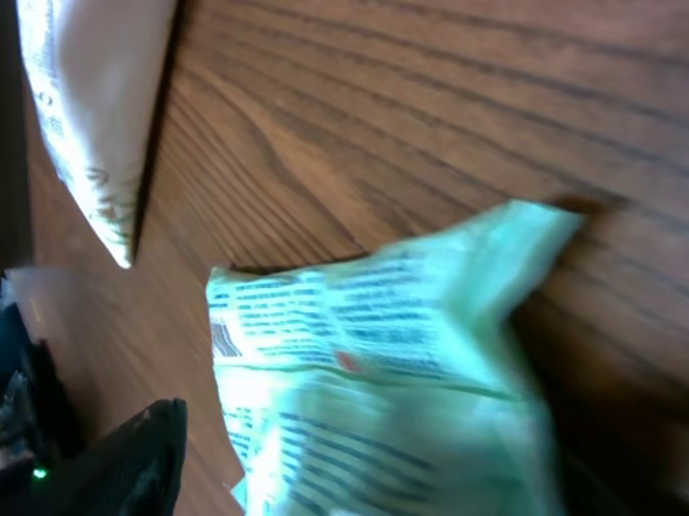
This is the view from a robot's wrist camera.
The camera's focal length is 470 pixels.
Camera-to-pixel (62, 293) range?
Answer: 15 inches
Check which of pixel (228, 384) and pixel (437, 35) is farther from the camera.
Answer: pixel (228, 384)
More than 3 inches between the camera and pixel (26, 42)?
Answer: yes
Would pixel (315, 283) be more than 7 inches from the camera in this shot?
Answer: no
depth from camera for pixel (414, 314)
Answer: 4 inches
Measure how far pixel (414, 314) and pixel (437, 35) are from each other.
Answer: 2 inches
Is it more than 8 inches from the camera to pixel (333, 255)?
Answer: no
